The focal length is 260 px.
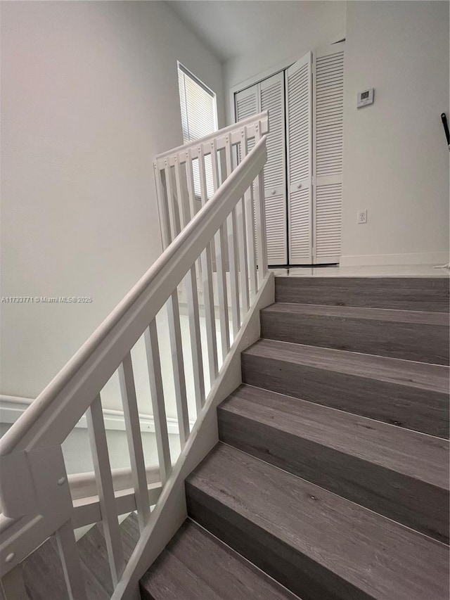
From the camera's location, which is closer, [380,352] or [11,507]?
[11,507]

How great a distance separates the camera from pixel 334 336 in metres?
1.30

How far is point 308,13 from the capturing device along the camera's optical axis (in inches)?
111

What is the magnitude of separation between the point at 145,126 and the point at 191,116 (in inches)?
39.1

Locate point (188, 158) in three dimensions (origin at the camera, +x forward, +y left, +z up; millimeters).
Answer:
(2197, 305, 1189)

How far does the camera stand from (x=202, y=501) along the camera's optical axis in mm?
969

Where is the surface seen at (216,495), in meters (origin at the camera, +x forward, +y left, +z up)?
(0.93, 0.03, -0.70)

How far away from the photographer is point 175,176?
2.45m

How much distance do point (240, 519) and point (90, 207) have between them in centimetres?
207

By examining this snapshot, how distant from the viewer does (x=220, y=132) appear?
1998mm

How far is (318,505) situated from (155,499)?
1.91 feet

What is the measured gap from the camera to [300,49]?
2977 millimetres

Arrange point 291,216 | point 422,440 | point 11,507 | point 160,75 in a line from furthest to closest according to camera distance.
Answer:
point 291,216 > point 160,75 > point 422,440 > point 11,507

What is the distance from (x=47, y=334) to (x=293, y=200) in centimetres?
292

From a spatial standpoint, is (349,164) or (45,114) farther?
(349,164)

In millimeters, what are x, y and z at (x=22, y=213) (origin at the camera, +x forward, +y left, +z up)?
(1582, 1225, 524)

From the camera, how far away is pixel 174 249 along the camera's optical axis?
38.6 inches

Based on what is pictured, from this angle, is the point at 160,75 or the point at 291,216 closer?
the point at 160,75

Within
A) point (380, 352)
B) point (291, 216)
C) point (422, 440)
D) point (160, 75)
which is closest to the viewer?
point (422, 440)

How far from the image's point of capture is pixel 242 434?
1.12 metres

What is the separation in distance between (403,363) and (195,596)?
110 cm

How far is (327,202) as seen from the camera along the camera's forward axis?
2.99m

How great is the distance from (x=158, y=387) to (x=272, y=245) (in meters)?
2.92
